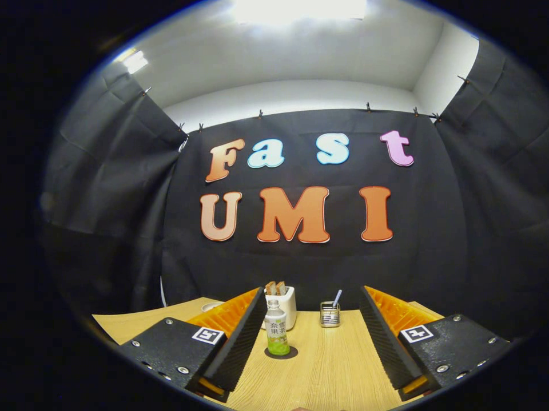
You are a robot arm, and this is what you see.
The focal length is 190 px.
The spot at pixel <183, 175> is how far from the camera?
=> 142.4 cm
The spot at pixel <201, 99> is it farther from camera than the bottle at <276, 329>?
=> yes
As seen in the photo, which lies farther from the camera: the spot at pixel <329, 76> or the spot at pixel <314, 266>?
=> the spot at pixel <329, 76>
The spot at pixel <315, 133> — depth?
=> 110.6 cm
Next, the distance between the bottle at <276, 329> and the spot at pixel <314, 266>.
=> 48.3 cm
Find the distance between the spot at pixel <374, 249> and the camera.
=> 73.2 cm
